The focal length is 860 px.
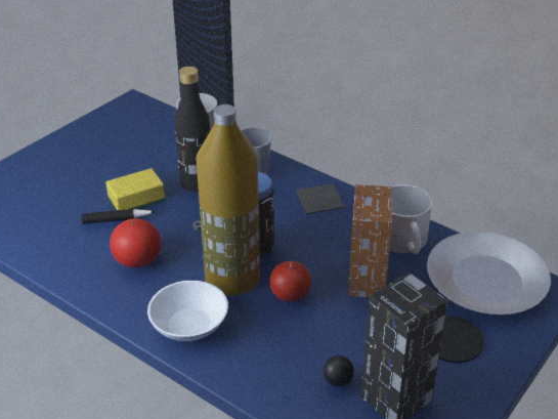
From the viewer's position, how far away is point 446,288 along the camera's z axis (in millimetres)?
1343

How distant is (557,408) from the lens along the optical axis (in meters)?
2.284

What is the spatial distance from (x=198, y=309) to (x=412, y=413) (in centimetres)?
36.6

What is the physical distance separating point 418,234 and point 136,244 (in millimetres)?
445

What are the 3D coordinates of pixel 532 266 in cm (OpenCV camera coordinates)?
(41.4, 9.4, 138.1)

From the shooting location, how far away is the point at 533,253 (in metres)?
1.397

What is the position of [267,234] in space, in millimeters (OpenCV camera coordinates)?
(-18, 40, 1396)

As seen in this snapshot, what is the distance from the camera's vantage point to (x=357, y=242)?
1281 millimetres

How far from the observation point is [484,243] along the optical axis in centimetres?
143.0

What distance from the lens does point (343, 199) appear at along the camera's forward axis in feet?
5.079

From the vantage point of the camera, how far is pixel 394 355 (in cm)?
108.1

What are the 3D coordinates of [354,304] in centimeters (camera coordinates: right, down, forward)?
(11.8, 14.8, 133.6)

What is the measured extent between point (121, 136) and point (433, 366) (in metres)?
0.848

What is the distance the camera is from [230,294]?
53.28 inches

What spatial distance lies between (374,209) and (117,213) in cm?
47.0

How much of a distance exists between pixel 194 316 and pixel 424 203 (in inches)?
17.00

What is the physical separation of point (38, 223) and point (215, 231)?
38.3cm

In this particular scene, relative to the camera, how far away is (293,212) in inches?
59.77
